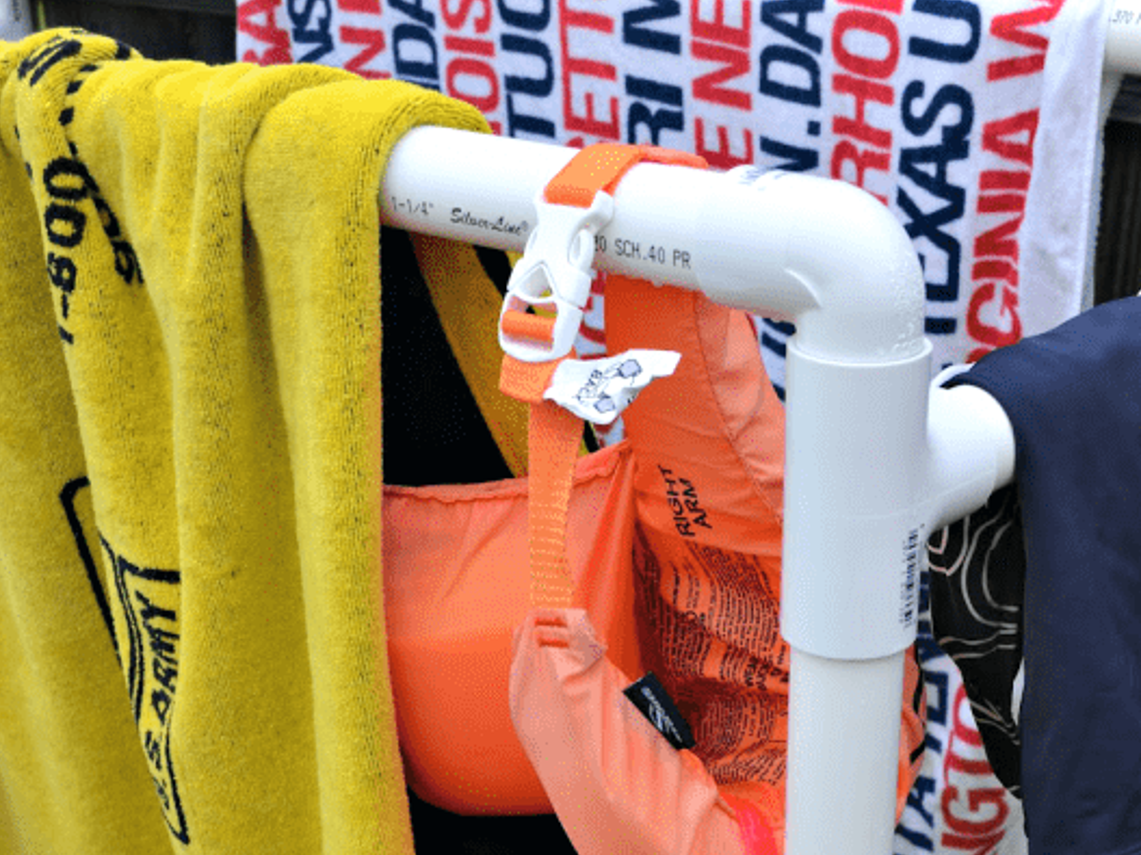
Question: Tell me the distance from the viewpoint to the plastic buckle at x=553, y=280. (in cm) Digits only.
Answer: 99.8

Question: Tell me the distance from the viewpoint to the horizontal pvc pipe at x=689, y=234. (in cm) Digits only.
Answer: 98.1

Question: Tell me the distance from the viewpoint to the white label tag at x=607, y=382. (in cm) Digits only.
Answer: 99.7

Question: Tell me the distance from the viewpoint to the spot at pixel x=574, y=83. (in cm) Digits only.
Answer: 143.7

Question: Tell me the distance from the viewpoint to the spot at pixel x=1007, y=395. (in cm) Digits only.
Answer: 100.3

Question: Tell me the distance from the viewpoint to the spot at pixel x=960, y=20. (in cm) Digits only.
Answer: 128.4

